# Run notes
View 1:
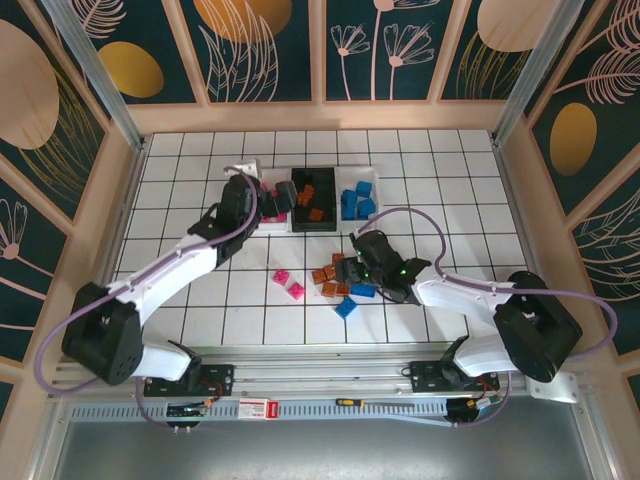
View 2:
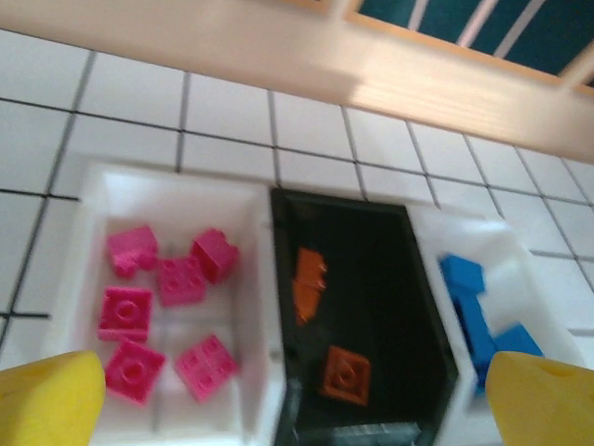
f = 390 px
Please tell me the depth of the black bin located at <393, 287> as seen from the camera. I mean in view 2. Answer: About 31.5 centimeters from the camera.
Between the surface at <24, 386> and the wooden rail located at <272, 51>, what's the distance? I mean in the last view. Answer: Roughly 44.2 centimeters in a straight line.
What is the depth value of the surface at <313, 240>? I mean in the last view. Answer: 33.7 centimeters or so.
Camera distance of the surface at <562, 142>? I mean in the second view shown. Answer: The camera is 62.9 centimeters from the surface at <562, 142>.
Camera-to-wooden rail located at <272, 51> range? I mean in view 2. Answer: Estimated at 44.9 centimeters.
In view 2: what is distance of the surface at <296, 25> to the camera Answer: It's about 42.7 centimeters away.
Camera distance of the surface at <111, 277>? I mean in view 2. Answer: Roughly 28.3 centimeters.
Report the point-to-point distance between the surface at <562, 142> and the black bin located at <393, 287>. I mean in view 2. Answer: The distance is about 50.3 centimeters.
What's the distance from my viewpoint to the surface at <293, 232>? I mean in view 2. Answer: 32.2 centimeters from the camera.
